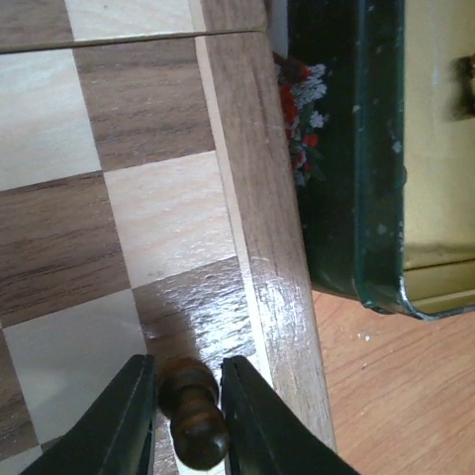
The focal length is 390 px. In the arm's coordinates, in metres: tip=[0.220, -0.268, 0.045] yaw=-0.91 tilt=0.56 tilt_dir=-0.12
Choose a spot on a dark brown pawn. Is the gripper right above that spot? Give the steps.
Dark brown pawn: pixel (190, 388)
Where the gripper would land: (189, 380)
Gap right in the picture ≈ -0.001 m
Gap up in the picture ≈ -0.001 m
Picture right, in the arm's axes = (cos(yaw), sin(yaw)) = (cos(-0.91), sin(-0.91)) = (0.614, -0.790)
Picture up, in the arm's axes = (-sin(yaw), cos(yaw)) = (0.790, 0.614)
Move = gap right * picture right + gap up * picture up = -0.001 * (0.614, -0.790) + (-0.001) * (0.790, 0.614) = (-0.001, 0.000) m
Goal = tip + move = (0.220, -0.268) + (-0.001, 0.000) = (0.219, -0.268) m
Distance to move = sqrt((-0.001)^2 + 0.000^2) = 0.001 m
Lined up (within 0.02 m)? 0.001 < 0.02, so yes
